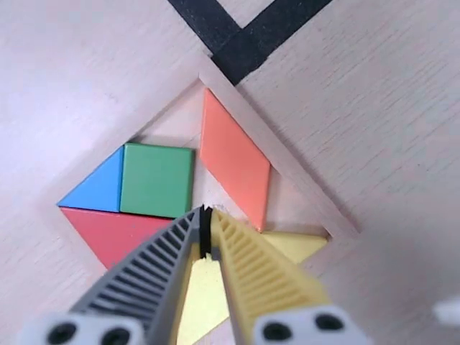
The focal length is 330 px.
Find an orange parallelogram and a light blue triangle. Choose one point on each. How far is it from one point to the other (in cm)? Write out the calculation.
Orange parallelogram: at (233, 169), depth ≈ 16.2 cm
Light blue triangle: at (98, 189), depth ≈ 17.0 cm
Gap in the image plane ≈ 7.1 cm
Depth gap = 17.0 − 16.2 = 0.8 cm
Total distance = √(gap in the image plane² + depth gap²) = √(7.1² + 0.8²) = 7.1 cm
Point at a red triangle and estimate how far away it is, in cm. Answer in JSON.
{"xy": [114, 233], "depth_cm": 17.1}
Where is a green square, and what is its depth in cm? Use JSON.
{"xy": [158, 180], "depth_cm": 16.6}
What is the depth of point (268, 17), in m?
0.162
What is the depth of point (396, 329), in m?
0.163
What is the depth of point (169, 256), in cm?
9.7
